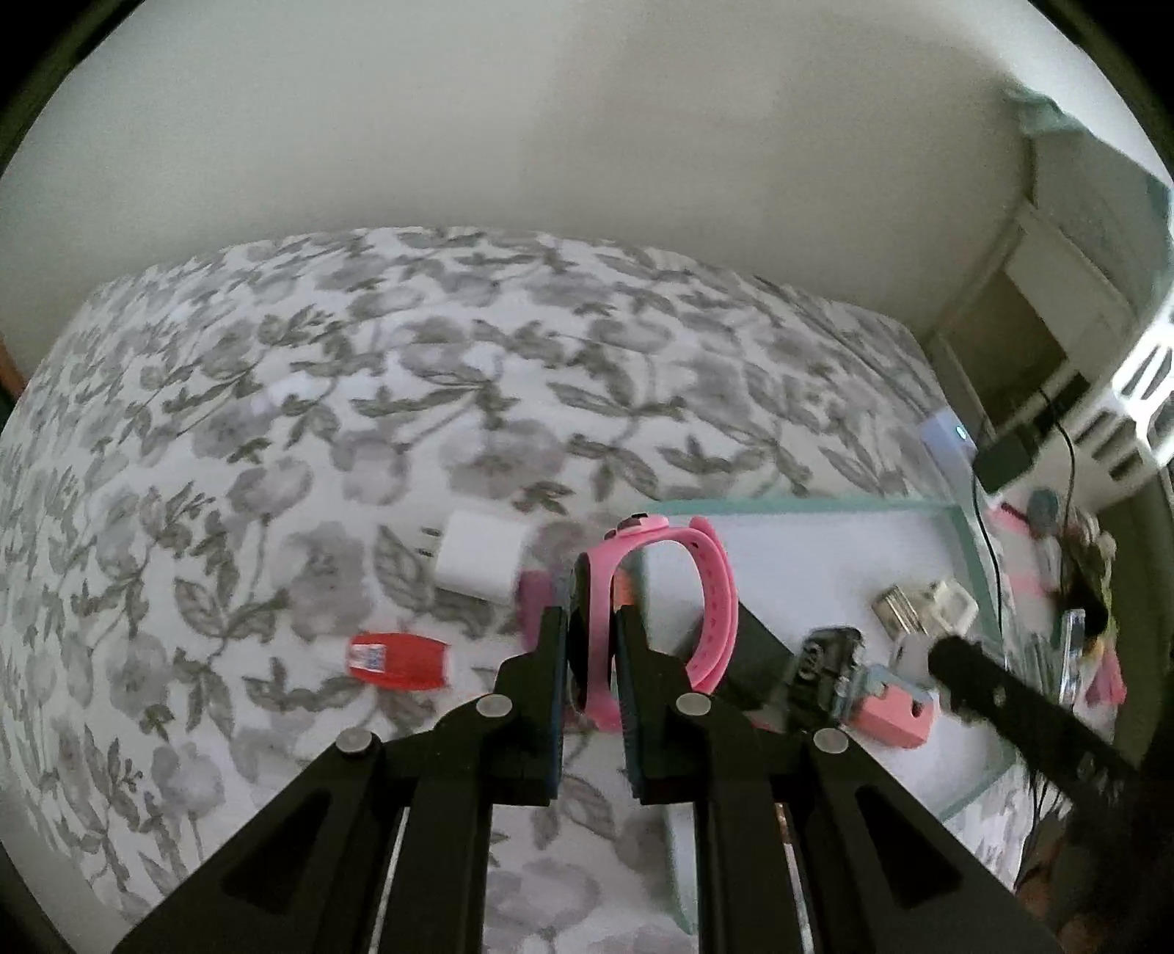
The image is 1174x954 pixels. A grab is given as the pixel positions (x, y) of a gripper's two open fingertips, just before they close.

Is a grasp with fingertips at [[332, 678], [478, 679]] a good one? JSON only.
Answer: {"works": true}

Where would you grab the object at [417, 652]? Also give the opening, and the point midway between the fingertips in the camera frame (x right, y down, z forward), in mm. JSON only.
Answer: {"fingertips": [[398, 710], [406, 618]], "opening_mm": 47, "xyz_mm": [-90, 78, 200]}

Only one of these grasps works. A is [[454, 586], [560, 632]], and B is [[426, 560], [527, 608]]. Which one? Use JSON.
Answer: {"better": "B", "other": "finger_hits_object"}

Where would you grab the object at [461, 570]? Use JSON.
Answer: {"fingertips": [[426, 550], [541, 578]]}

